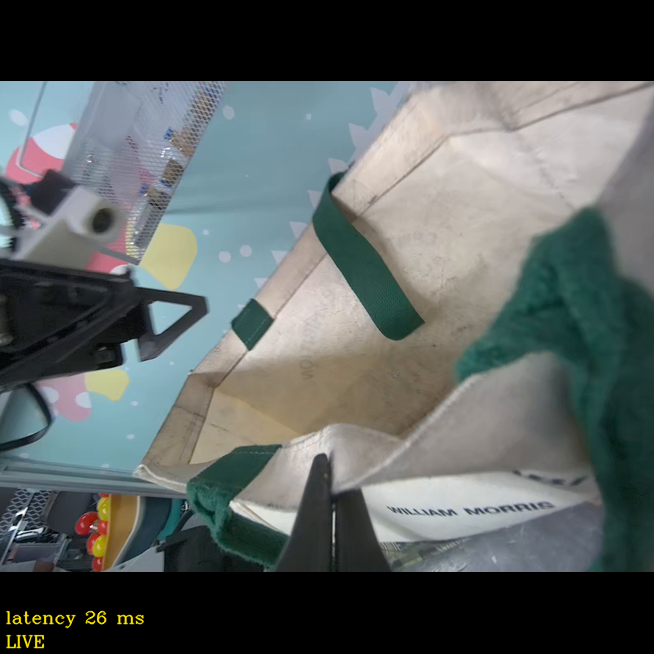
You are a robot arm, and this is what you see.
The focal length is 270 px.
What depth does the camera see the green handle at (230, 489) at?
4.9 inches
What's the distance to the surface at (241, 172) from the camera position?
17.8 inches
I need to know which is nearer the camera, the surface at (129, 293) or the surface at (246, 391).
the surface at (129, 293)
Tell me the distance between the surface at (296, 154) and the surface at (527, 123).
17.3 inches
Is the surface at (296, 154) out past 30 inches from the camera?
no
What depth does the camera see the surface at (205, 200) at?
18.0 inches
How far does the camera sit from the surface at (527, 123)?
3.6 inches
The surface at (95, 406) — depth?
22.4 inches
